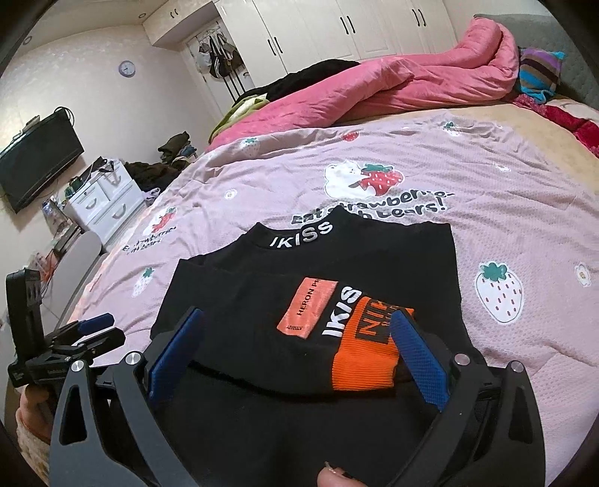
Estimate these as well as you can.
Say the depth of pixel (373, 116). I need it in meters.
0.702m
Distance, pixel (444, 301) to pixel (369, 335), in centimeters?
7.8cm
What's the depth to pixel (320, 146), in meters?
0.583m
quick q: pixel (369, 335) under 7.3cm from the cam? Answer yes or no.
No
